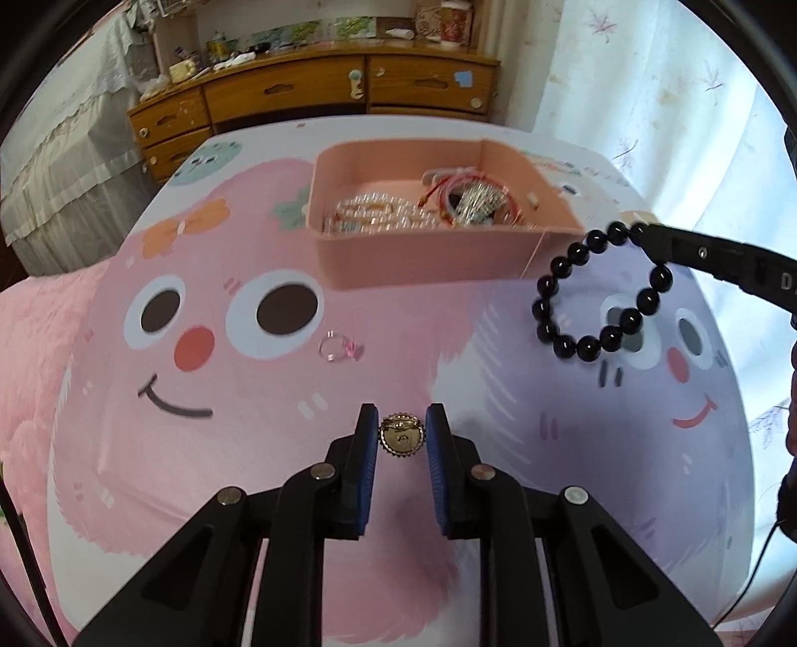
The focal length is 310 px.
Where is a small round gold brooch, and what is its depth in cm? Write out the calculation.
Pixel: (403, 435)
Edge pixels: (399, 457), (403, 412)
Span in pixels = √((403 − 399)² + (457 − 412)²) = 45 px
Actual span ≈ 2.0 cm
Distance = focal length × actual span / span in pixels = 310 × 2.0 / 45 = 13.8 cm
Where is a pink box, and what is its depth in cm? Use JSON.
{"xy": [428, 259], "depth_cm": 17.9}
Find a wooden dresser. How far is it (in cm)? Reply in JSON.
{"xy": [319, 99], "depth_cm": 63.8}
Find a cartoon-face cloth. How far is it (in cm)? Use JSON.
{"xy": [199, 398], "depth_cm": 15.4}
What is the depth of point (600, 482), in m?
0.135
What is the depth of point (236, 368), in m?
0.165
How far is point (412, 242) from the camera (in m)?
0.165
